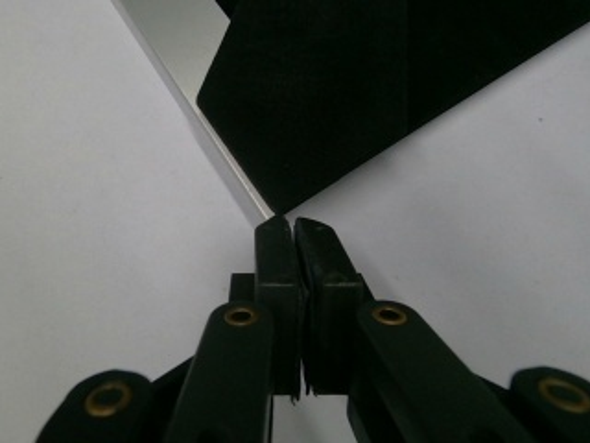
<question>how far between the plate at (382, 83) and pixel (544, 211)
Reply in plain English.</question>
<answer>In the real scene, the plate at (382, 83) and pixel (544, 211) are separated by 6.2 centimeters, point to point.</answer>
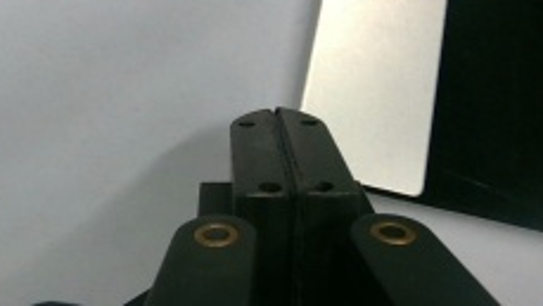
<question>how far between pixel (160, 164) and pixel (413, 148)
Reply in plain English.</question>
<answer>In the real scene, pixel (160, 164) and pixel (413, 148) are separated by 5.7 centimeters, point to point.</answer>
